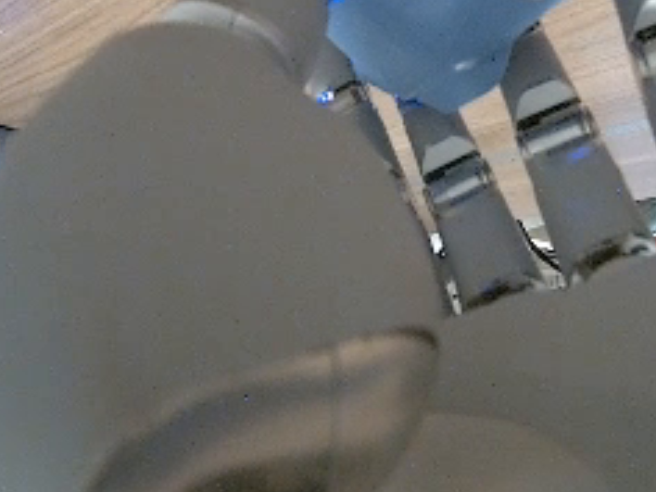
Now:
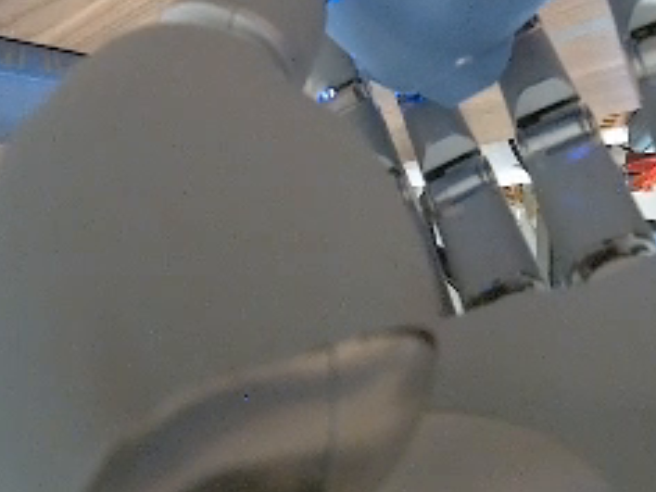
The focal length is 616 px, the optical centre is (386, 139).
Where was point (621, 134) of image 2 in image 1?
hidden
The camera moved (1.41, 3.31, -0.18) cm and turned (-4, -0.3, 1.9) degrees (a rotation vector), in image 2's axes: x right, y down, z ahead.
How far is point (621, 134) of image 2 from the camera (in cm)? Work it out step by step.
In image 1: hidden, so can't triangulate
Estimated depth ~ 85.5 cm
